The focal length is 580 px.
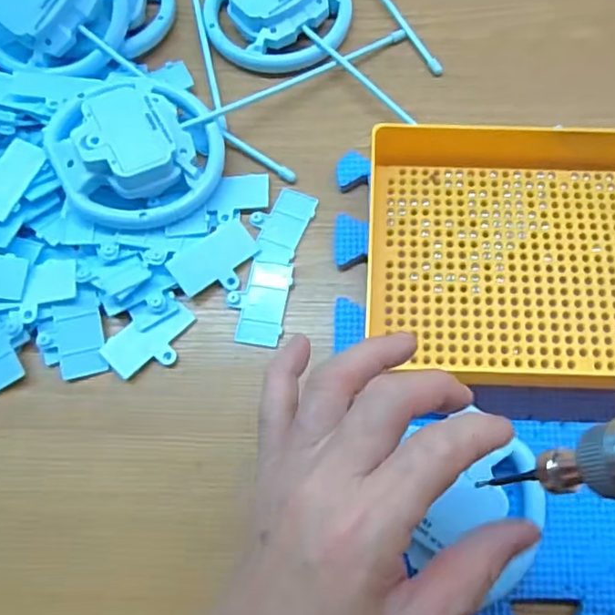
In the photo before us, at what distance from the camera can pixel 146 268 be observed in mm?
349

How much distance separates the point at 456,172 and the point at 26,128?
10.80 inches

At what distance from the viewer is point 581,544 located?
27.6cm

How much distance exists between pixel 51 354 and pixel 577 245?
0.308m

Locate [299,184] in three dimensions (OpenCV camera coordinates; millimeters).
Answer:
(-4, -81, 380)

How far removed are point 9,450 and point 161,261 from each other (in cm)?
13.2

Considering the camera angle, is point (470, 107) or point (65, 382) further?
point (470, 107)

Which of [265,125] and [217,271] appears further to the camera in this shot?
[265,125]

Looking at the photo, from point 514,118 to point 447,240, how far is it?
0.396 ft

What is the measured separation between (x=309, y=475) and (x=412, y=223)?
188 millimetres

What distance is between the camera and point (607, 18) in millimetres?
410

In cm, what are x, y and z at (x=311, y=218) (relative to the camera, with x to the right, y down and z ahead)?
(0.4, -5.7, 36.6)

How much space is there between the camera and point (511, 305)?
0.313m

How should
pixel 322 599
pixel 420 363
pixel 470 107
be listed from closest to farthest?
pixel 322 599, pixel 420 363, pixel 470 107

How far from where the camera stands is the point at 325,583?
0.175 metres

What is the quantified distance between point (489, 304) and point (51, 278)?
252mm

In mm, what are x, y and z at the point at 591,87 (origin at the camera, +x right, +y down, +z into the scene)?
(201, -155, 390)

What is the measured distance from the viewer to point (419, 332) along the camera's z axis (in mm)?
314

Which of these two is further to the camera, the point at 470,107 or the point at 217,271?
the point at 470,107

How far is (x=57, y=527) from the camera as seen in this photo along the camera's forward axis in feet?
1.053

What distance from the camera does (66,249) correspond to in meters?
0.366

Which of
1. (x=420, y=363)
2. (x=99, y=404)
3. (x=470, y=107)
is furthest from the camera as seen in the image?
(x=470, y=107)

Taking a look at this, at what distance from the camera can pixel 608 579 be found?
10.60 inches
